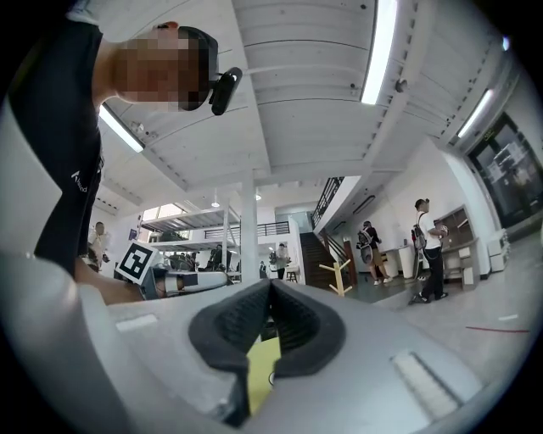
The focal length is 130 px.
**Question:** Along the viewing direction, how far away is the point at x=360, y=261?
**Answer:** That's 465.7 cm.

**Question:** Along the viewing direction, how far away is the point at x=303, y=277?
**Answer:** That's 351.9 cm.

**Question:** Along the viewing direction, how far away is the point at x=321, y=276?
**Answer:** That's 387.9 cm.

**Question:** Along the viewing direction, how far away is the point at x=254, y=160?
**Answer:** That's 235.1 cm.

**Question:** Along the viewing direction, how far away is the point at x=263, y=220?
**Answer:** That's 786.9 cm.

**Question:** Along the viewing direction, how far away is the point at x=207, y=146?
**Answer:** That's 190.1 cm.

